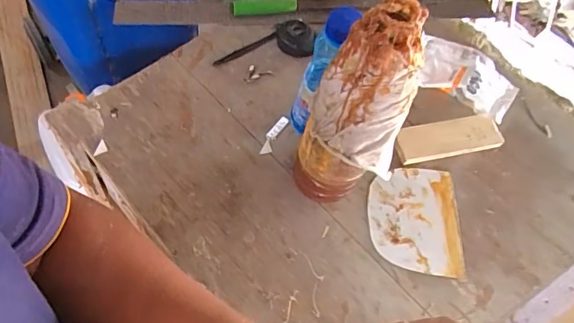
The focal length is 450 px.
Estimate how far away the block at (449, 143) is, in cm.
66.0
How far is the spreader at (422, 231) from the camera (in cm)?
61.1
